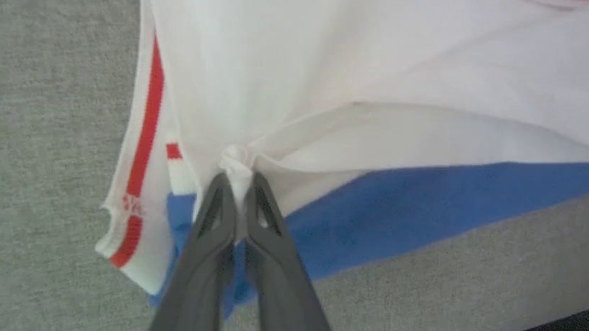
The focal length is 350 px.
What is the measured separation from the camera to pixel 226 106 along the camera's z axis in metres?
0.109

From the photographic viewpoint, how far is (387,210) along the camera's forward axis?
0.425 feet

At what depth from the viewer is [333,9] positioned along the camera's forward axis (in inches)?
4.72

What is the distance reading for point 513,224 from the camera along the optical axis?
153 millimetres

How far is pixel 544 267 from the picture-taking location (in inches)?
6.36

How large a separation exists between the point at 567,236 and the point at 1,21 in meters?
0.229

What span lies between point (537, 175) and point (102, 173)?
0.160 metres

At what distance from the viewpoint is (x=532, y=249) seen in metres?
0.158

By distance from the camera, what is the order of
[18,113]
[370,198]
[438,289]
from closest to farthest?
[18,113]
[370,198]
[438,289]

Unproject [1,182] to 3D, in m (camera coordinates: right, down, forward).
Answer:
(-0.087, 0.005, 0.094)

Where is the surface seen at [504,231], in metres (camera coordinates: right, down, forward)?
(0.086, 0.027, 0.153)

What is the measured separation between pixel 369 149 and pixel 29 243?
0.113 meters

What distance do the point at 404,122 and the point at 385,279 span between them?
6.0 cm

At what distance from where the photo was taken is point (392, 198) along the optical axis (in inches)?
5.09

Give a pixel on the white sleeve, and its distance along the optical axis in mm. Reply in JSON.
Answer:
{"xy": [370, 48], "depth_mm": 125}

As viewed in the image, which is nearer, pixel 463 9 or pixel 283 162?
pixel 283 162

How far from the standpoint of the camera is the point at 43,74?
0.096 m

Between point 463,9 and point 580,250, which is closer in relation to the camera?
point 463,9
